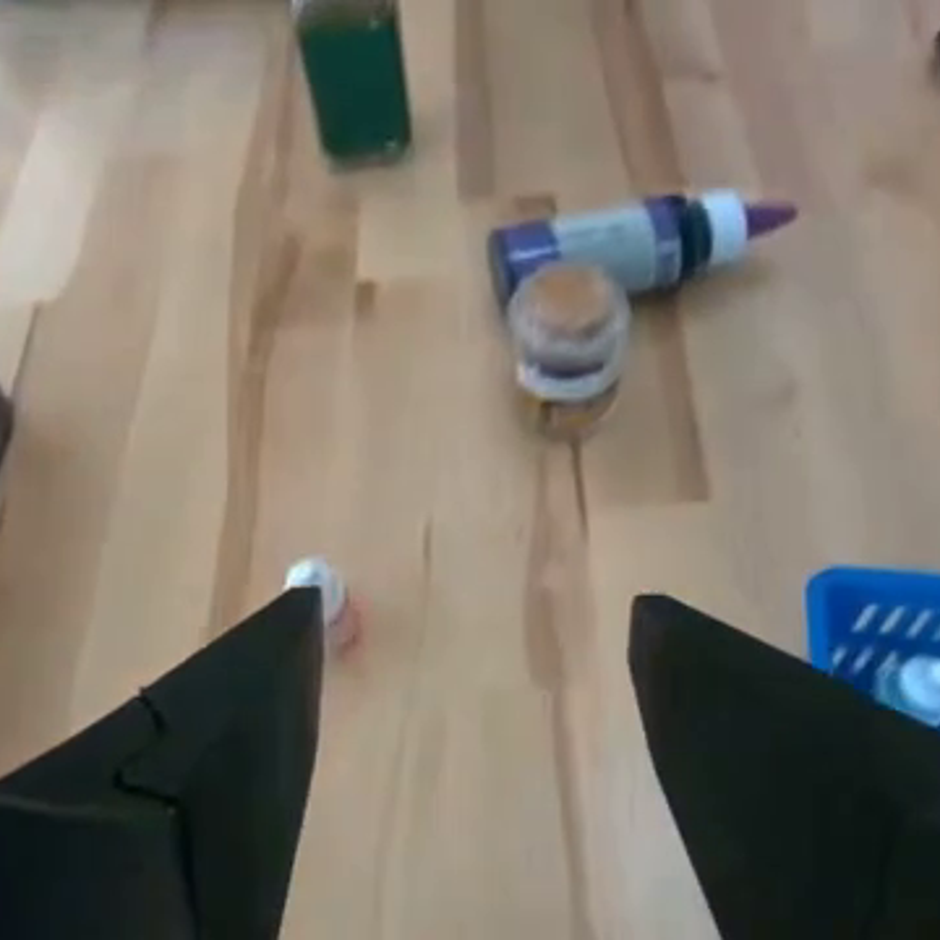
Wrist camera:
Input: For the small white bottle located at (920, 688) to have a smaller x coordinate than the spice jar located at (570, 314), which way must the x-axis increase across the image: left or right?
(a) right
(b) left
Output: b
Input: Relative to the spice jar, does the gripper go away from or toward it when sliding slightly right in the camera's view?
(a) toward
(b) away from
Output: a
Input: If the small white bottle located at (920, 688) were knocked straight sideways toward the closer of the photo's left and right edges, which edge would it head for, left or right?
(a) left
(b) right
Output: b
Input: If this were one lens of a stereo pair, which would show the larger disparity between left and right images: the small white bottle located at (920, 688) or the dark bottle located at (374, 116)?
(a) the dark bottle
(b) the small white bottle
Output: b
